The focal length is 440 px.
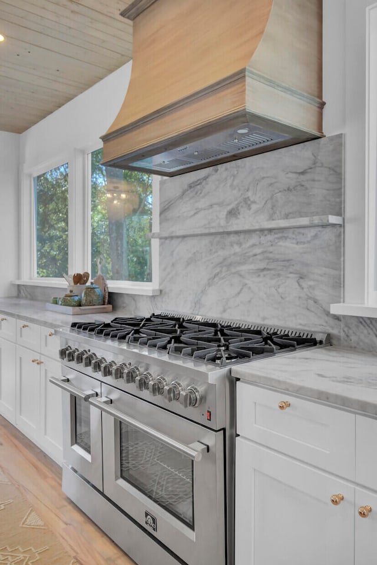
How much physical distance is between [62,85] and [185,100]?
83.1 inches

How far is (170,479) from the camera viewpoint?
1650 mm

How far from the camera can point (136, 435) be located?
5.96ft

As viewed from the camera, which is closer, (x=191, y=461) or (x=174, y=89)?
(x=191, y=461)

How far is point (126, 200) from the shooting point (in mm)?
3260

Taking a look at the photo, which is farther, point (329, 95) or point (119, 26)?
point (119, 26)

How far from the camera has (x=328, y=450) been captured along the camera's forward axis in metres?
1.15

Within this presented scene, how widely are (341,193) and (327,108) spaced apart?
0.37 meters

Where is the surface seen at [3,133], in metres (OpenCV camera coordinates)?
(-1.94, -1.56, 4.61)

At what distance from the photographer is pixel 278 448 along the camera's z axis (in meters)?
1.29

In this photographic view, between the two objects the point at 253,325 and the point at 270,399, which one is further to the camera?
the point at 253,325

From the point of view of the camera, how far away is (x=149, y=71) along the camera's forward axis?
205 cm

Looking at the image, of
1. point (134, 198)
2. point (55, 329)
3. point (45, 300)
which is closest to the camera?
point (55, 329)

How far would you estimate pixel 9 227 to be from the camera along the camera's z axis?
4664 mm

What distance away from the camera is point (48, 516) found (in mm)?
2197

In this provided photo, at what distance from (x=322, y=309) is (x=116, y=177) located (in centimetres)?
210

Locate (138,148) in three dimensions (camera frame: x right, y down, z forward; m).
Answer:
(-0.23, -0.61, 2.00)

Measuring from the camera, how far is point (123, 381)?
1.85 meters

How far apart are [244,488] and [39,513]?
4.44 ft

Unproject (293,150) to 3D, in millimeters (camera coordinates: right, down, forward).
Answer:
(464, -583, 1938)

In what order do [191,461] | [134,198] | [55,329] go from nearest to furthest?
[191,461] < [55,329] < [134,198]

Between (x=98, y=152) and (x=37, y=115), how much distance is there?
0.97 metres

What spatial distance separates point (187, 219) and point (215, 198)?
26 centimetres
